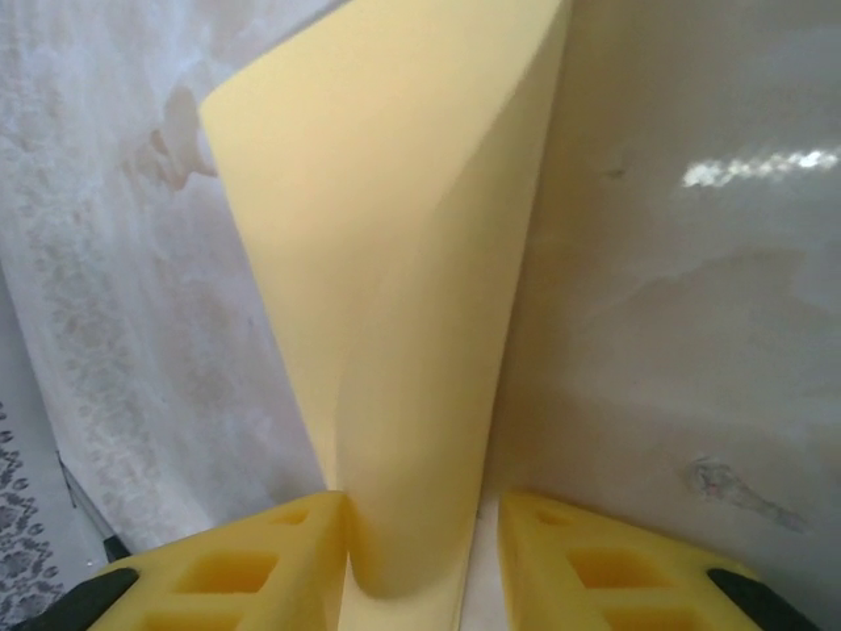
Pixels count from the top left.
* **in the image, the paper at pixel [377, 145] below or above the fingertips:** above
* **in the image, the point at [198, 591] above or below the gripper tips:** below
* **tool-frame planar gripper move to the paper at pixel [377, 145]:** 1 cm left, then 6 cm up
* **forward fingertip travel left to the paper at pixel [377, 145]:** 2 cm
